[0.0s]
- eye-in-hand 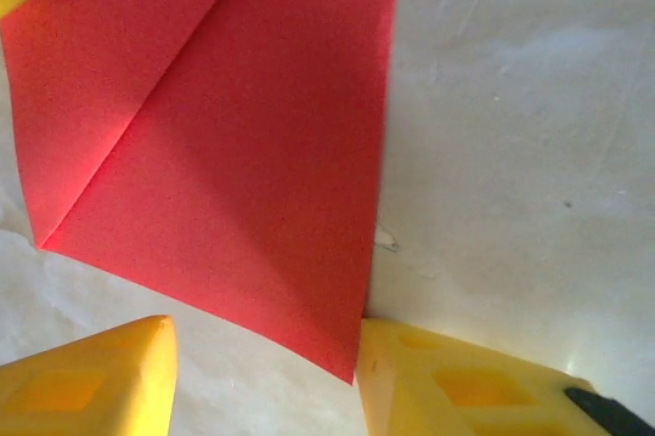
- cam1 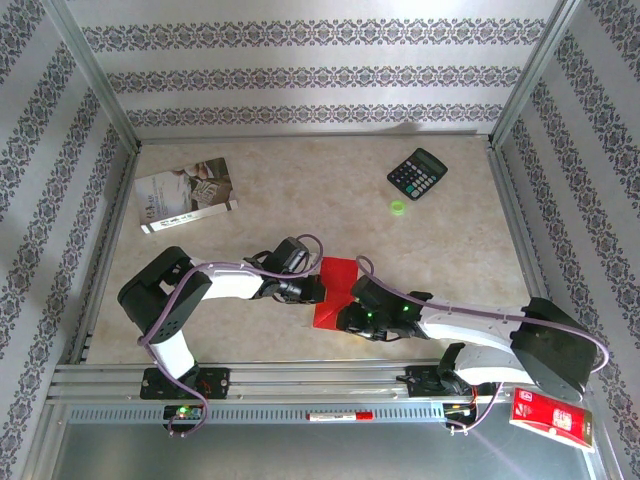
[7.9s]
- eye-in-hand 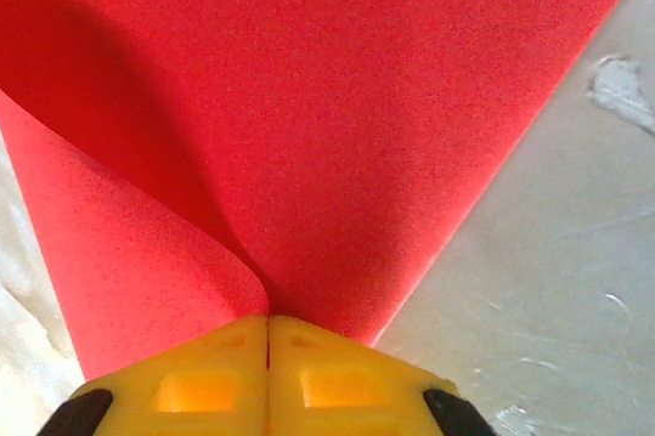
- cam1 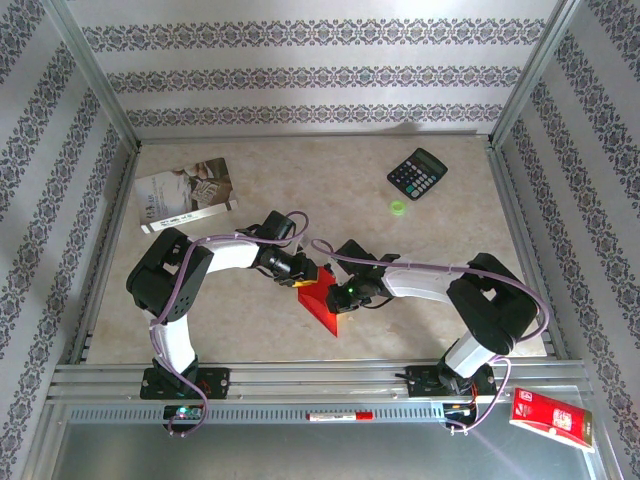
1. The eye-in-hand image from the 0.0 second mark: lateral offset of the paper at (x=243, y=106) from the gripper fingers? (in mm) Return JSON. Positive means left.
{"left_mm": 5}
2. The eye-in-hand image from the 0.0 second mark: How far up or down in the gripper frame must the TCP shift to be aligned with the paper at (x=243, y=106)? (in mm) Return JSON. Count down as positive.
{"down_mm": -43}
